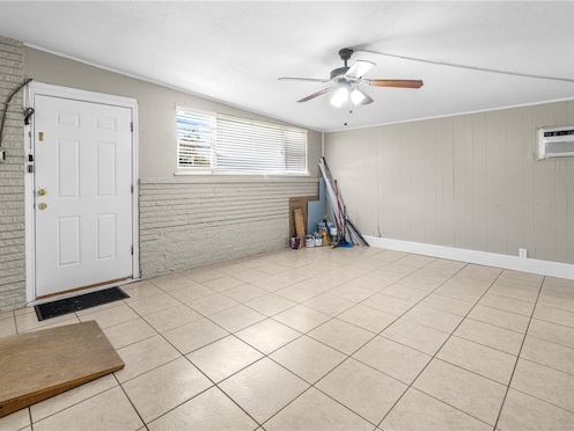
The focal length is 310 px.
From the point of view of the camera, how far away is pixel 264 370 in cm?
217

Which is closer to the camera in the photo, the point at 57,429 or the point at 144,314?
the point at 57,429

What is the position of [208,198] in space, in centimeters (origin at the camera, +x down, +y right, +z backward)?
(-26, -123, -481)

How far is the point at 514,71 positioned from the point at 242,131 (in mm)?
3759

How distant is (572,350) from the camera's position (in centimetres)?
248

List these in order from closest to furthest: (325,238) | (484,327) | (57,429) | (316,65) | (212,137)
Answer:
1. (57,429)
2. (484,327)
3. (316,65)
4. (212,137)
5. (325,238)

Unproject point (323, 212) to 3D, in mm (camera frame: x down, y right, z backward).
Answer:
(-63, 800, -6970)

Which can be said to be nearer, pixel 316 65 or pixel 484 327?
pixel 484 327

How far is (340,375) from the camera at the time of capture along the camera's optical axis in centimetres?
212

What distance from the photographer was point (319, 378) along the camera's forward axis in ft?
6.85

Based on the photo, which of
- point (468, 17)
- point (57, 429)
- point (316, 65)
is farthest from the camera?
point (316, 65)

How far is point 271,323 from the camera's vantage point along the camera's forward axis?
2.88 meters

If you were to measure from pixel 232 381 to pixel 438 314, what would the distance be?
214 centimetres

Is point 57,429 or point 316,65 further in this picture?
point 316,65

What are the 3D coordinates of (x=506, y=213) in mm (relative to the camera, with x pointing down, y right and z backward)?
(-25, 3240, -4720)

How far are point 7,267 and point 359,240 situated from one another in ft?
17.9

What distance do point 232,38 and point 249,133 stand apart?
2.58 m

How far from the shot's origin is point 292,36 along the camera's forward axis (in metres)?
2.82

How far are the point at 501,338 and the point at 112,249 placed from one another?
13.9ft

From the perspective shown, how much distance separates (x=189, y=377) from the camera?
2.08m

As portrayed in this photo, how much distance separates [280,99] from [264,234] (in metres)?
2.38

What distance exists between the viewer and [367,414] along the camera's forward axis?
1771 millimetres

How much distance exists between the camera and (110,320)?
2.92 metres
